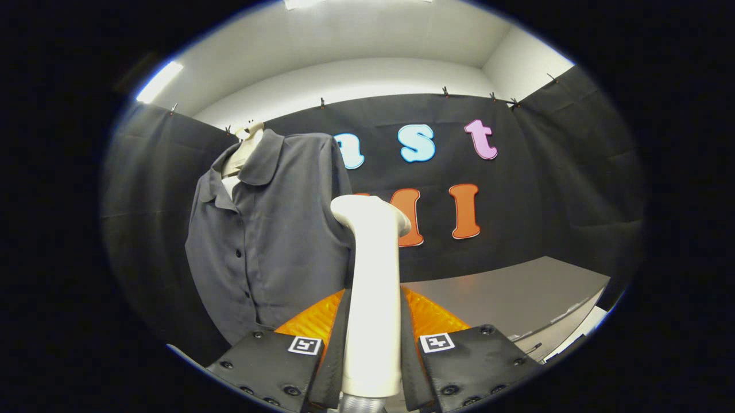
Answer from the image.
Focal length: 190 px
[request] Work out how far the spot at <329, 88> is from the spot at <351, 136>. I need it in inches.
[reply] Approximately 35.1in.
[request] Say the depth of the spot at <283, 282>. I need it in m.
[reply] Roughly 0.289m from the viewpoint.
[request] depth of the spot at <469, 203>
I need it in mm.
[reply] 914mm, roughly.
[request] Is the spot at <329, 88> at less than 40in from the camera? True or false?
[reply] false
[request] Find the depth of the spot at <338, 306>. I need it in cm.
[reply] That's 10.5cm.
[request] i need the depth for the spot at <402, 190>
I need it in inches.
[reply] About 37.4in from the camera.
